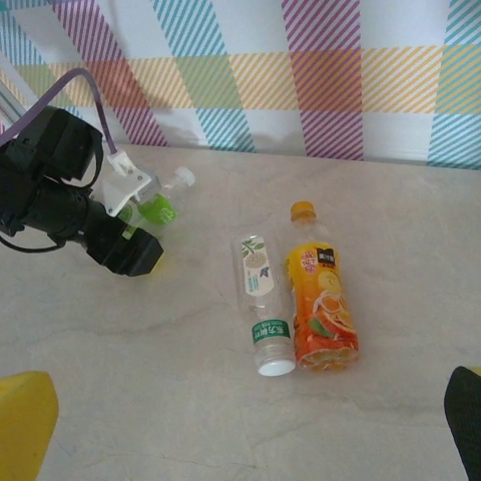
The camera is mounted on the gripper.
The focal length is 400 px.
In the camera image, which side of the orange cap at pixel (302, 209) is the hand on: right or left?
Left
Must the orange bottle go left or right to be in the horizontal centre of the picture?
Left
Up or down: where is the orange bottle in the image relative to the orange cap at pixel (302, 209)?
Down
